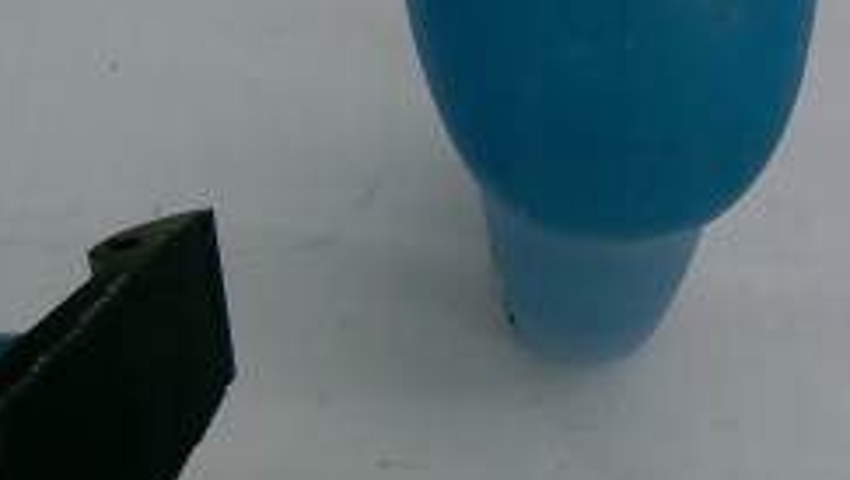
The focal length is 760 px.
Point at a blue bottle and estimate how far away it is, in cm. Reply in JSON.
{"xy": [606, 33], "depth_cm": 8.1}
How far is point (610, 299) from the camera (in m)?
0.16
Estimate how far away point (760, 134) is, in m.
0.09
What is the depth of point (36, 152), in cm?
26.2
